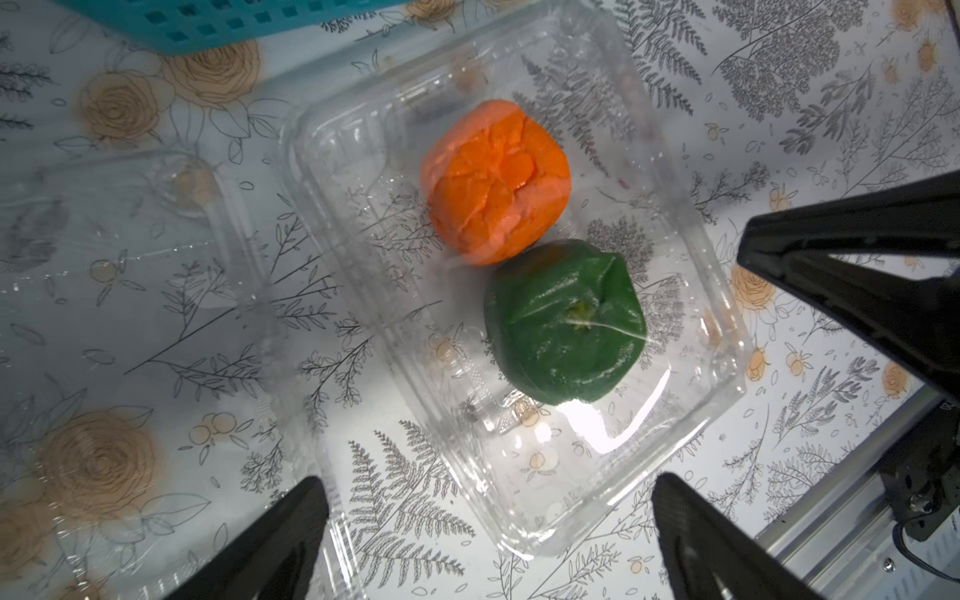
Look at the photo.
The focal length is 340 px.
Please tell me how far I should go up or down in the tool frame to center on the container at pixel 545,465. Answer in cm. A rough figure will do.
The up/down move of the end effector in its own frame that lines it up with the container at pixel 545,465 is 8 cm down.
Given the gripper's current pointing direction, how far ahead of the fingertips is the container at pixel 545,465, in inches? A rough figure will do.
The gripper's remaining advance to be level with the container at pixel 545,465 is 3 in.
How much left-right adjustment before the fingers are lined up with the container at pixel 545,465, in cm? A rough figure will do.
The sideways correction needed to align the end effector with the container at pixel 545,465 is 3 cm right.
